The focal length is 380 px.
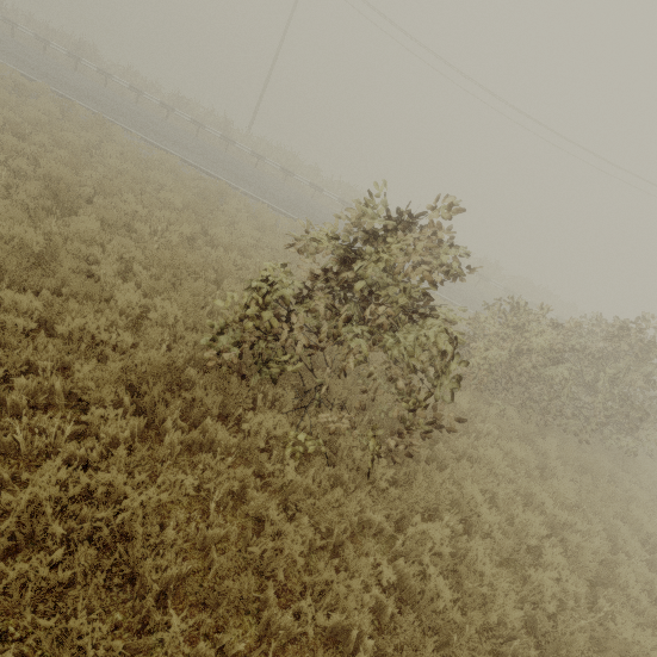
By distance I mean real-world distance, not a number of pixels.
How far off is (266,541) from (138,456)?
1.63 m

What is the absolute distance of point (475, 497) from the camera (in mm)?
5971

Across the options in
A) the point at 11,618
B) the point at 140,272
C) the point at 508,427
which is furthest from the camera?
the point at 508,427

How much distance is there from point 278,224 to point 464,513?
1287cm

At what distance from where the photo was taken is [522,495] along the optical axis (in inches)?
277

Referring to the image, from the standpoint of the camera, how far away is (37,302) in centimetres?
522

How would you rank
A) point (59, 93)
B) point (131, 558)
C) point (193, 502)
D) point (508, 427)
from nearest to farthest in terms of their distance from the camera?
point (131, 558) < point (193, 502) < point (508, 427) < point (59, 93)

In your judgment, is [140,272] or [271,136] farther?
[271,136]

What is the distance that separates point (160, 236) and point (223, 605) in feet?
28.1

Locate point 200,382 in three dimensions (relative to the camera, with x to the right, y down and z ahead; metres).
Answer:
(-1.85, 0.78, 5.49)

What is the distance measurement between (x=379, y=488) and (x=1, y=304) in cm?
602

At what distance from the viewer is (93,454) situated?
154 inches

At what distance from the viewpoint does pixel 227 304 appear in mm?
5584

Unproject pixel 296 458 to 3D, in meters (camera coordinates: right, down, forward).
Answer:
(-0.44, 1.75, 5.04)

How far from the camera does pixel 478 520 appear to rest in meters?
5.72

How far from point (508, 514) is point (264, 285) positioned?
537 cm

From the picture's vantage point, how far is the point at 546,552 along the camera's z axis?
550cm

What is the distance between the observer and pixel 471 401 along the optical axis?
9084mm

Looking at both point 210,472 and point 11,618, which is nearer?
point 11,618

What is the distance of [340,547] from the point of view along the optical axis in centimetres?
457

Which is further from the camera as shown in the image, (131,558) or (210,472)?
(210,472)

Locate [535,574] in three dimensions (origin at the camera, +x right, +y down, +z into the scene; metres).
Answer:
(2.87, 3.41, 5.13)
